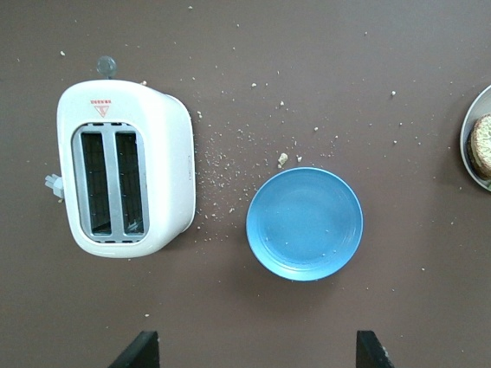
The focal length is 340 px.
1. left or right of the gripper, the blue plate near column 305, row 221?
right
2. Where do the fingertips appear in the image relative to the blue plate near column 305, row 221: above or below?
below
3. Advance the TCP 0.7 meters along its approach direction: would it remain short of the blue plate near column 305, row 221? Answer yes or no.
no
